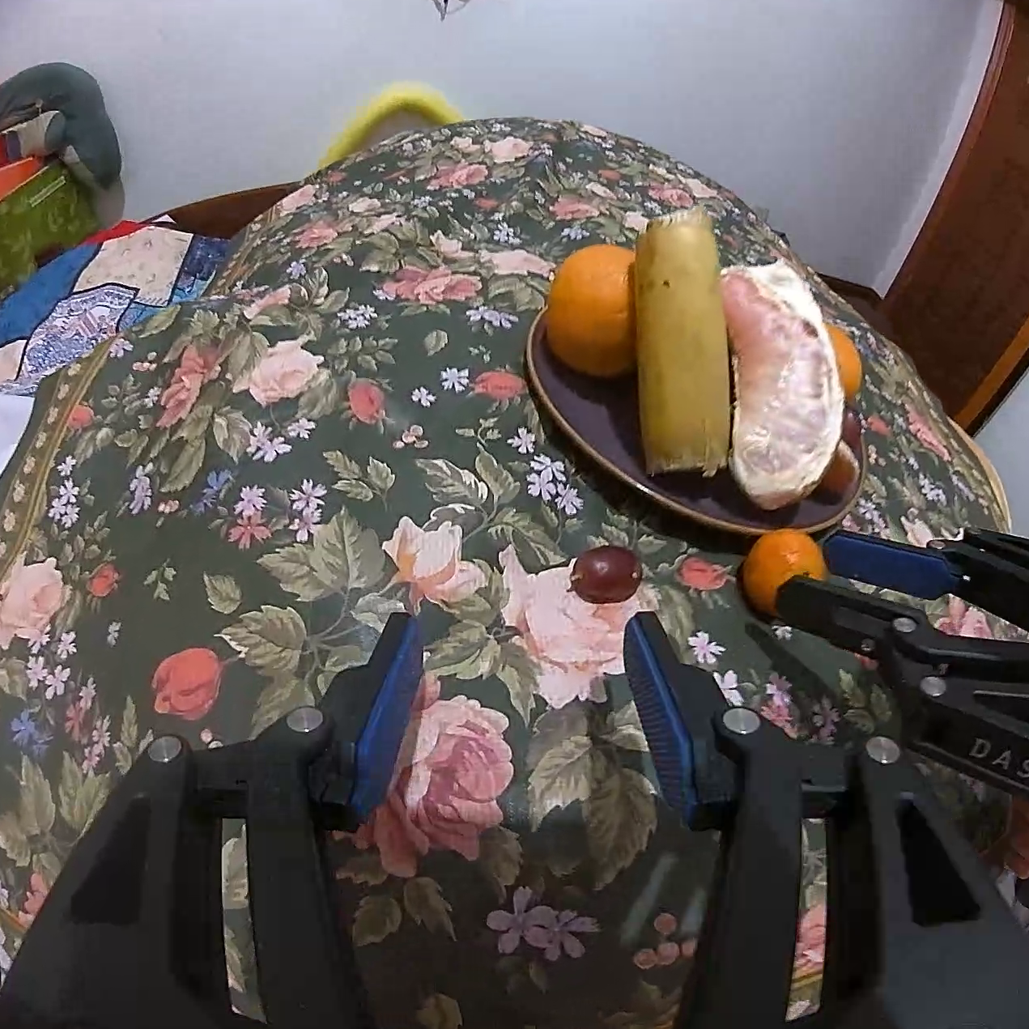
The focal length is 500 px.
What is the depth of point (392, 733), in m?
0.09
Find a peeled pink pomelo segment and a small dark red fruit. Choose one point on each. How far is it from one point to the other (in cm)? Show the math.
Peeled pink pomelo segment: pixel (788, 413), depth ≈ 18.2 cm
Small dark red fruit: pixel (607, 574), depth ≈ 16.8 cm
Difference across the image ≈ 10.0 cm
Depth difference = 18.2 - 16.8 = 1.4 cm
Straight-line distance = √(difference across the image² + depth difference²) = √(10.0² + 1.4²) = 10.1 cm
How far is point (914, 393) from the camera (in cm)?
33.9
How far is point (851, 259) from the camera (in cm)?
171.6
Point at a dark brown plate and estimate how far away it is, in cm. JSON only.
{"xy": [594, 409], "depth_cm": 23.6}
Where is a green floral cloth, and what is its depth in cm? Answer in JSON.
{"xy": [315, 449], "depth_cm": 18.5}
